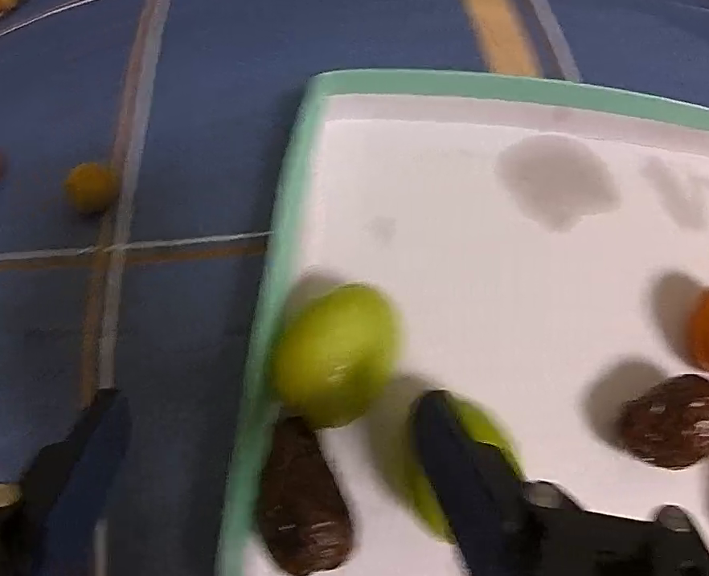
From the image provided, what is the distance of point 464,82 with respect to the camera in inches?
7.91

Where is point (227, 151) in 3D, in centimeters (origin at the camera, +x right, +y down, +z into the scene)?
(-6.0, -6.6, 22.6)

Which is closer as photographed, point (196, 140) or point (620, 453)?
point (620, 453)

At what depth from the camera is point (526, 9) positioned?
244 mm

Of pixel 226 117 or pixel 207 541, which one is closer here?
pixel 207 541

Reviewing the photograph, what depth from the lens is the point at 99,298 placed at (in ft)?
0.667

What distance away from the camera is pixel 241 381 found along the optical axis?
0.612 feet

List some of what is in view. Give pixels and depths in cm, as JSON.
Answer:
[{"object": "tray", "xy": [549, 91], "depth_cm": 19.8}]

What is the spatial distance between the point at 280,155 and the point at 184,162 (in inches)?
1.91

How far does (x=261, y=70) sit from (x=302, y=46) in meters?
0.027

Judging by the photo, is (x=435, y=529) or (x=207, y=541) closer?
(x=435, y=529)

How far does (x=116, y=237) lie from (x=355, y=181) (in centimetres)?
11.6

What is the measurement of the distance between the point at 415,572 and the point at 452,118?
0.626 feet

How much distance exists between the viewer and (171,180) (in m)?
0.224

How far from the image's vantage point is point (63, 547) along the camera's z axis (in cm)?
6.4

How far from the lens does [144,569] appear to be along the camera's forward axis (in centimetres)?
15.9

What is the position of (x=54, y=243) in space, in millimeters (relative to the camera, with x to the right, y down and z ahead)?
(-151, -22, 216)

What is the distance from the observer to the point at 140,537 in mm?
164
